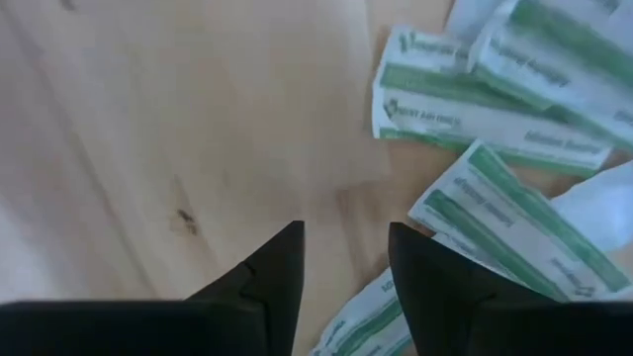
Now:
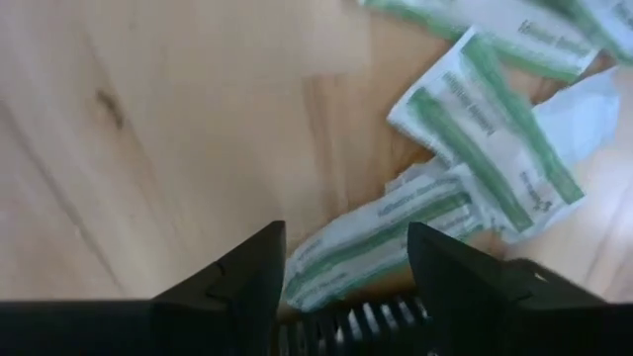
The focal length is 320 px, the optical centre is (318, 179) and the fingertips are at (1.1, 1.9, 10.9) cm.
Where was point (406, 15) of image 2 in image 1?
[418, 139]
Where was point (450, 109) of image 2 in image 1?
[466, 206]
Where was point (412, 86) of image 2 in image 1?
[428, 189]
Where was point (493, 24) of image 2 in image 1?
[497, 136]
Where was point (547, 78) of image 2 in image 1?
[563, 174]
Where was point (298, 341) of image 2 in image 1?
out of view
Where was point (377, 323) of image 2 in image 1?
out of view
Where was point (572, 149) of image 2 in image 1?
[605, 237]
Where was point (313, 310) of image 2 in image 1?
out of view
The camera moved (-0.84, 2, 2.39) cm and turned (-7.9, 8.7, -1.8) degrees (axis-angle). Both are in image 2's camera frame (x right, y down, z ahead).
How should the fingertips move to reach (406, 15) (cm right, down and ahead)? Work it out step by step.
Match in image 1: (418, 139)
Lens distortion: small
With the camera's turn undone = (418, 139) rotated by (7.9, -8.7, 1.8) degrees = (370, 98)
Disparity in y = 98 - 15 = 83 px
Pixels from centre = 98 - 179 = -81 px
Depth = (focal length * move down - pixels from centre * move ahead) / disparity = (320 * 2 - (-81) * 2.39) / 83 = (640 - (-193.59)) / 83 = 833.59 / 83 = 10.0 cm
Right of the camera = (x - centre x) * depth / focal length = (406 - 318) * 10.0 / 320 = 2.8 cm
Down from the camera = (y - centre y) * depth / focal length = (15 - 179) * 10.0 / 320 = -5.1 cm
From the fingertips = (right, down, depth) - fingertips = (2.8, -5.1, 10.0) - (1.1, 1.9, 10.9) = (1.7, -7.0, -0.9) cm
Would the fingertips close on that exact spot? no
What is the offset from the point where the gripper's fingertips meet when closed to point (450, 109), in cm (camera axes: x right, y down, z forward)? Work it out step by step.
Match in image 1: (466, 206)
Lens distortion: small
With the camera's turn undone = (466, 206) rotated by (7.9, -8.7, 1.8) degrees = (410, 165)
Disparity in y = 165 - 109 = 56 px
Pixels from centre = 165 - 179 = -14 px
Depth = (focal length * move down - pixels from centre * move ahead) / disparity = (320 * 2 - (-14) * 2.39) / 56 = (640 - (-33.46)) / 56 = 673.46 / 56 = 12.0 cm
Right of the camera = (x - centre x) * depth / focal length = (450 - 318) * 12.0 / 320 = 5.0 cm
Down from the camera = (y - centre y) * depth / focal length = (109 - 179) * 12.0 / 320 = -2.6 cm
From the fingertips = (right, down, depth) - fingertips = (5.0, -2.6, 12.0) - (1.1, 1.9, 10.9) = (3.9, -4.5, 1.1) cm
Would the fingertips close on that exact spot? no
